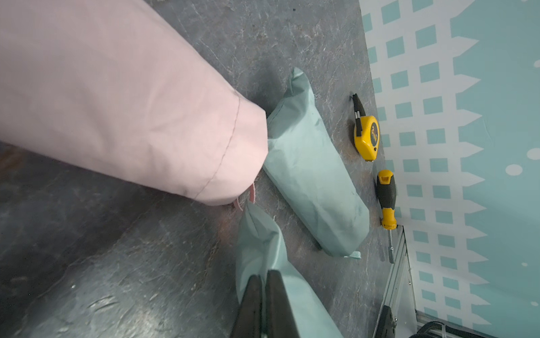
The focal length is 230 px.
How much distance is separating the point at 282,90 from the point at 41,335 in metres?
0.214

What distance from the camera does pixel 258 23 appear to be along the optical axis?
0.637ft

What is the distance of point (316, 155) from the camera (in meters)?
0.182

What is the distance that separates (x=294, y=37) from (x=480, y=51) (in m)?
0.365

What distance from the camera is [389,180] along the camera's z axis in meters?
0.417

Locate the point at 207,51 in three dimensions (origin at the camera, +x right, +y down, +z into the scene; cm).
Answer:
(-4.3, -7.7, 15.3)

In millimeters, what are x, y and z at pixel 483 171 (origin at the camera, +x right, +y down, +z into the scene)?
(413, 3, 454)

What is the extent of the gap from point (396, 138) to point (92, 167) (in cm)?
56.7

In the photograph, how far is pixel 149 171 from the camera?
0.304ft

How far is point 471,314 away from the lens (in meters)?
0.592

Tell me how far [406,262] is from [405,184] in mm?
200

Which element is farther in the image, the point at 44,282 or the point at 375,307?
the point at 375,307

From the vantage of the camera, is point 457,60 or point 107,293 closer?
point 107,293

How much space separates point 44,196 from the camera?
0.294ft

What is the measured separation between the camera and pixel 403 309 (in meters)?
0.551

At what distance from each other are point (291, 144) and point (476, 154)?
0.476 m

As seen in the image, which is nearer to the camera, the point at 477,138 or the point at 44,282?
the point at 44,282

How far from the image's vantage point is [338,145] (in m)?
0.317

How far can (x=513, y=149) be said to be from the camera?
41.6 cm

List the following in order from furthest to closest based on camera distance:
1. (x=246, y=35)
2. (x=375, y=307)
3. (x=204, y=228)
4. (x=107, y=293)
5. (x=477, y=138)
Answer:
(x=477, y=138), (x=375, y=307), (x=246, y=35), (x=204, y=228), (x=107, y=293)

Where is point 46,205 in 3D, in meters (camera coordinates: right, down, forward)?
(-0.092, 0.014, 0.090)

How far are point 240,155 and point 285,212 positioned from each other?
0.372 feet

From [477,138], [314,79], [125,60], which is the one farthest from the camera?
[477,138]
